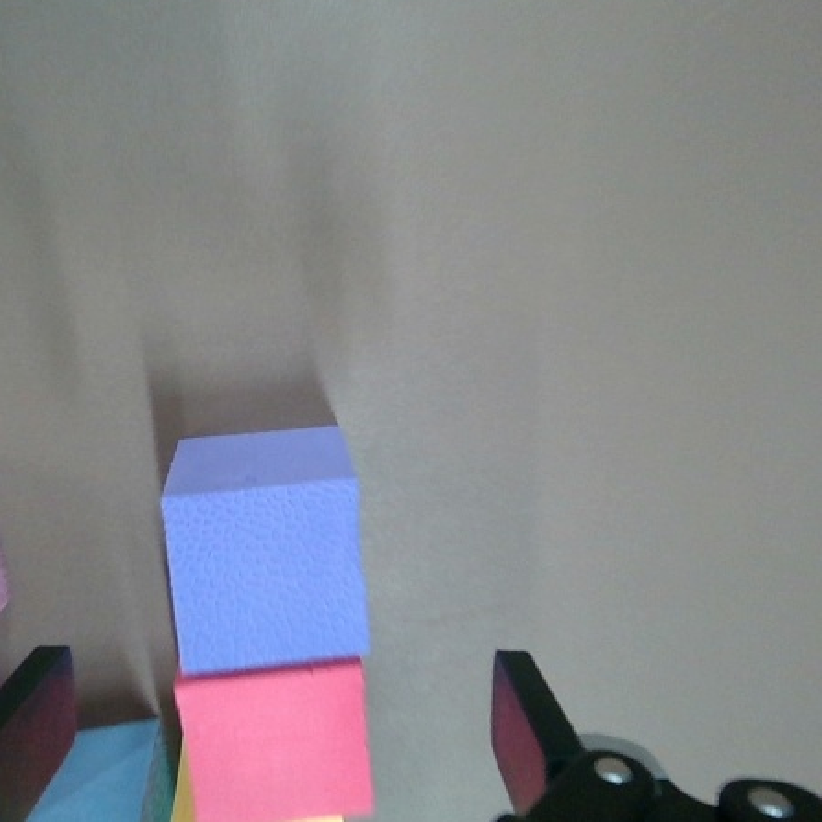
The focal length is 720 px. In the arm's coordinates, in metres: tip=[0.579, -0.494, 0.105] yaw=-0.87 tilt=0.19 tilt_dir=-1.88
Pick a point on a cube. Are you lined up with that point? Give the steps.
Cube: pixel (262, 504)
Going straight down, the gripper lands at: (275, 594)
Offset right in the picture ≈ -0.003 m
Offset up in the picture ≈ 0.029 m
Picture right, in the arm's axes = (cos(yaw), sin(yaw)) = (cos(-0.87), sin(-0.87)) = (0.645, -0.764)
Picture up, in the arm's axes = (-sin(yaw), cos(yaw)) = (0.764, 0.645)
Move = offset right × picture right + offset up × picture up = -0.003 × (0.645, -0.764) + 0.029 × (0.764, 0.645) = (0.020, 0.021) m
Goal = tip + move = (0.579, -0.494) + (0.020, 0.021) = (0.599, -0.473) m
Length of the move = √(0.020² + 0.021²) = 0.029 m
Lined up (within 0.02 m)? 0.029 ≥ 0.02, so no
